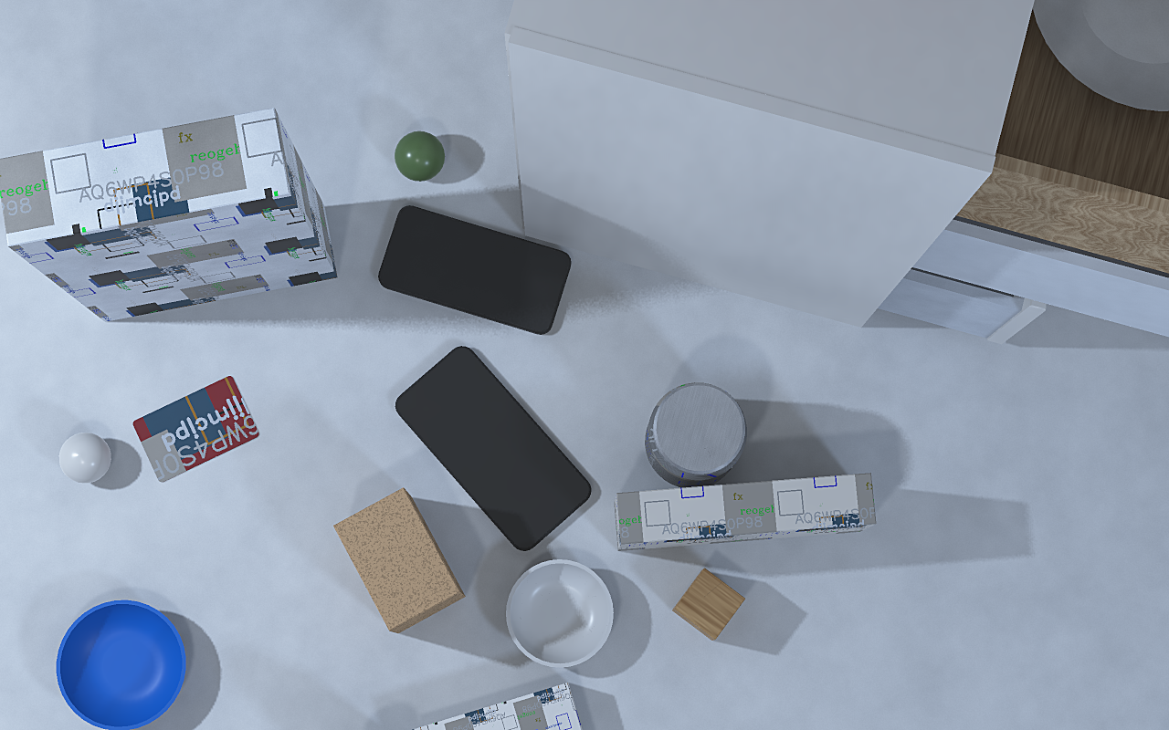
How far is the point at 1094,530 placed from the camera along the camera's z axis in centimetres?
161.1

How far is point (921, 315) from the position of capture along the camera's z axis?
63.24 inches

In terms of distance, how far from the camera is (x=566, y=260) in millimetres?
1631

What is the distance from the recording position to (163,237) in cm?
140.0

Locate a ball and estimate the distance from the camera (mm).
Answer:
(419,156), 1611 mm

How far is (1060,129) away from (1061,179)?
14.0 centimetres

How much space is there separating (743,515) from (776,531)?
0.089ft

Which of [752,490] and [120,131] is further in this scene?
[120,131]

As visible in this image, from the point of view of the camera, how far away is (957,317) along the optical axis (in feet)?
5.179

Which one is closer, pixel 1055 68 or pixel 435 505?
pixel 1055 68

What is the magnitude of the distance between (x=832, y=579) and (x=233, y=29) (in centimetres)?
65.1

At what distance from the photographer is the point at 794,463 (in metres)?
1.617

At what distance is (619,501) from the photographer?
1.523m

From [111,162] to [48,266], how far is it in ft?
0.359

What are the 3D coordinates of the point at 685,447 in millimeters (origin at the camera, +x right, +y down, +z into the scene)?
(74, 61, 1520)

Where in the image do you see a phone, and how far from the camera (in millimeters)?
[475, 269], 1629 millimeters

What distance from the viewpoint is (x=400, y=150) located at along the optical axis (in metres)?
1.617

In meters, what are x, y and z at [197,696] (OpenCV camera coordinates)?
(-0.298, 0.255, 1.585)

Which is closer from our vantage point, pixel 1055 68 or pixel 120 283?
pixel 1055 68
